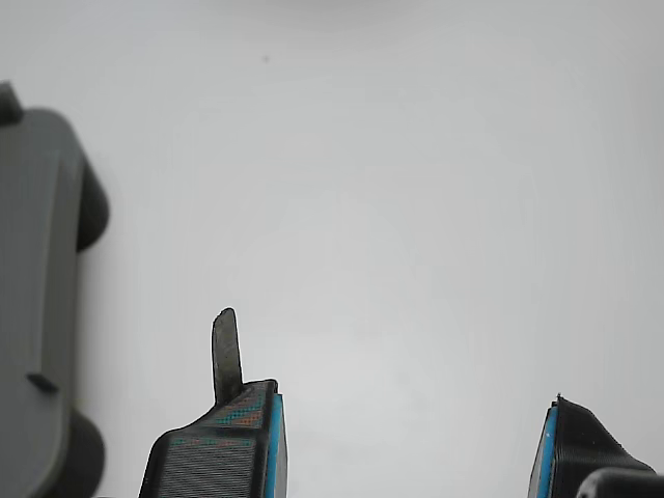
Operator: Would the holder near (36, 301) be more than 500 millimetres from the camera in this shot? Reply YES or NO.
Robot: NO
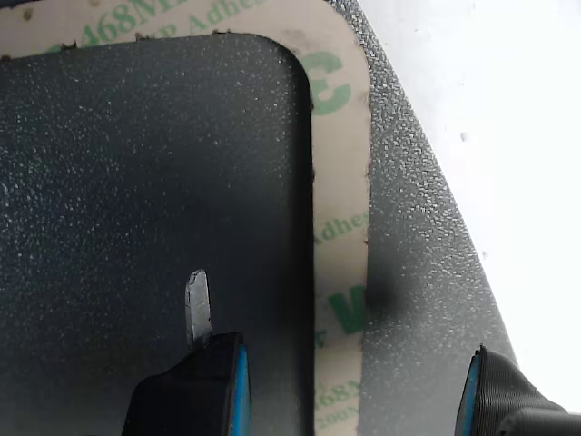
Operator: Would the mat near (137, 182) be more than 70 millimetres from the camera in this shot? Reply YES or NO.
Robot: YES
